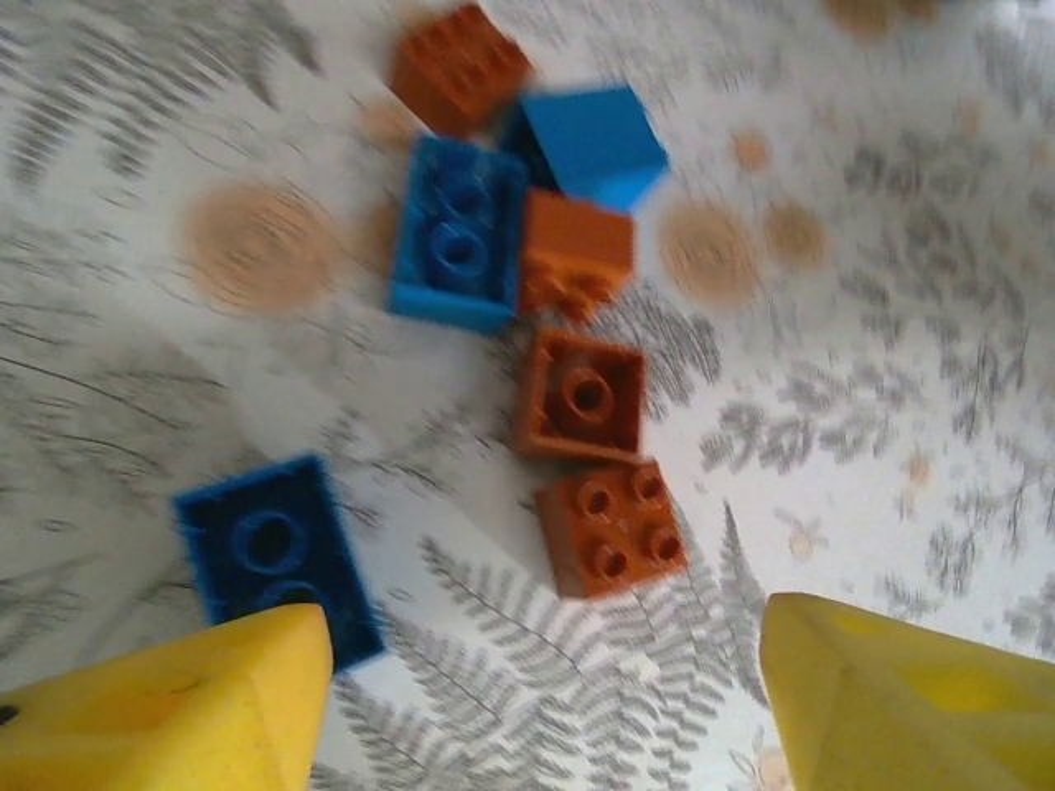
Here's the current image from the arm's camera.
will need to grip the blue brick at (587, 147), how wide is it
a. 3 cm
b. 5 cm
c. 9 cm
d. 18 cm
b. 5 cm
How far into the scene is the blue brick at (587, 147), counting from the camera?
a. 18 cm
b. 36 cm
a. 18 cm
